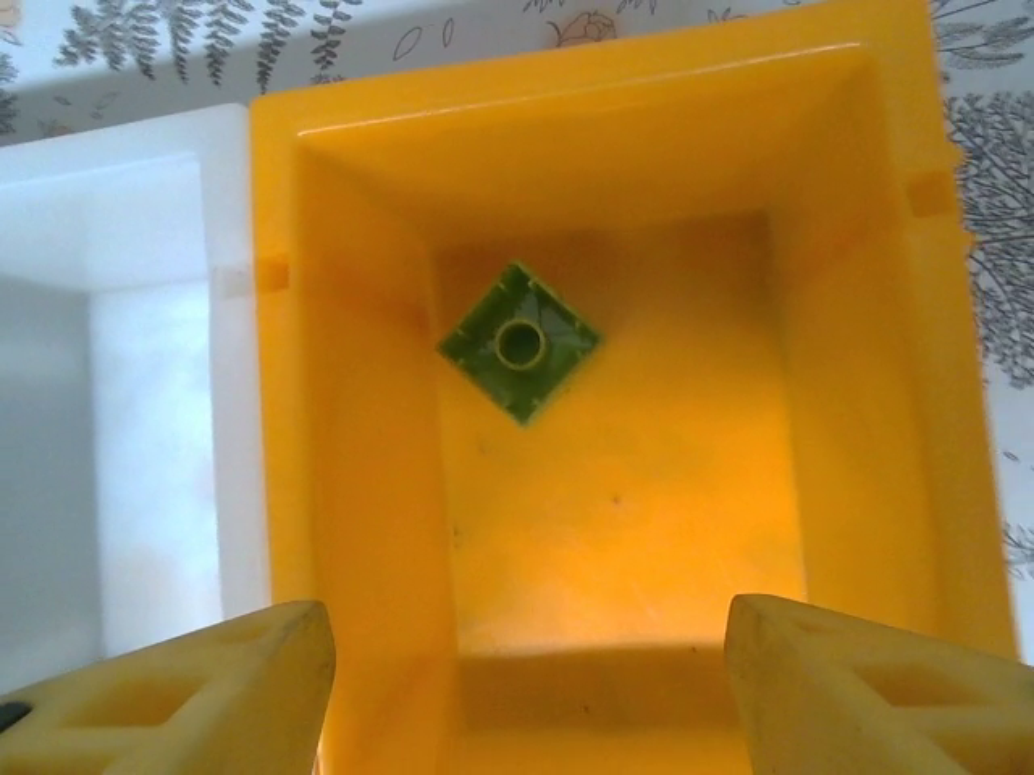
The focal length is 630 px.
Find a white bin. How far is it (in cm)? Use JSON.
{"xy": [134, 499], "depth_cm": 20.5}
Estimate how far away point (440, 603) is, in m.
0.17
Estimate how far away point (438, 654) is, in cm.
16.6
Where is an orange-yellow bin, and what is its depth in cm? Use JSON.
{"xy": [731, 192], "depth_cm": 15.8}
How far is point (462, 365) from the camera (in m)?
0.16
